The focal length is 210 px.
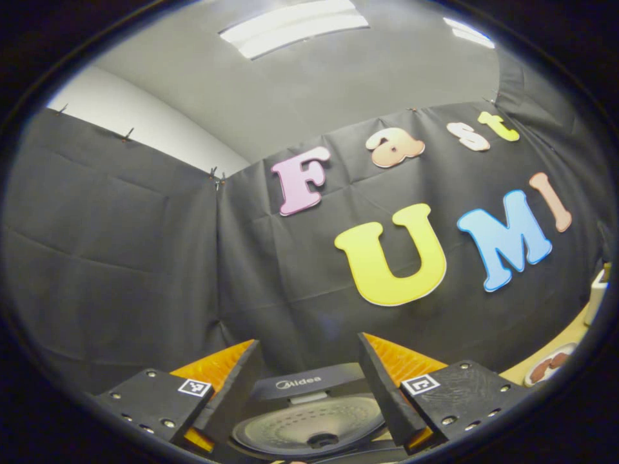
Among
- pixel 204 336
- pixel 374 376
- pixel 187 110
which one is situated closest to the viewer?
pixel 374 376

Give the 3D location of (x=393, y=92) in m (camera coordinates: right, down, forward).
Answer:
(0.879, -1.652, 1.528)

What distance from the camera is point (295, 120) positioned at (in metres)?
1.97

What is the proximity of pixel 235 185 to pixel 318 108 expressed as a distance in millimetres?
1533

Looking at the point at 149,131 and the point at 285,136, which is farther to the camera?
the point at 285,136

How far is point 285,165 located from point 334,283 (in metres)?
0.68

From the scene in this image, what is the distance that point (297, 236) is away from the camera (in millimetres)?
761

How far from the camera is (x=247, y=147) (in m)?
2.29

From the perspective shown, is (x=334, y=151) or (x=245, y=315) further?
(x=334, y=151)

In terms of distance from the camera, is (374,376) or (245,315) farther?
(245,315)

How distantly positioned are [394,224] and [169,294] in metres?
0.81

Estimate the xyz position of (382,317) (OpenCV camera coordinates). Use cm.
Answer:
(22.0, 29.1, 54.4)

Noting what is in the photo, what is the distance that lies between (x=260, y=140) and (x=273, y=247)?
200.2cm

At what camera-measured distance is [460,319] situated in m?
0.46

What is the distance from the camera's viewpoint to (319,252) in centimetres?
70.5

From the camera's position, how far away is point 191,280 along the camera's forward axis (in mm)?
657

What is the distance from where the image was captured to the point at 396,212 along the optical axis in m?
0.66

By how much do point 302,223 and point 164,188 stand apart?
2.233 feet

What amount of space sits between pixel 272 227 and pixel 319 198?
0.23 meters

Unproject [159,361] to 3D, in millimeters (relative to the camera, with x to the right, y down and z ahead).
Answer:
(-438, 430, 356)

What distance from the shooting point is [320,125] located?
2034mm

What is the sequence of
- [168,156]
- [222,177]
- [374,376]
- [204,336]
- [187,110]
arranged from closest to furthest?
[374,376] → [204,336] → [168,156] → [222,177] → [187,110]

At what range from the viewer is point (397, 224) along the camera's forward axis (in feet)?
2.12
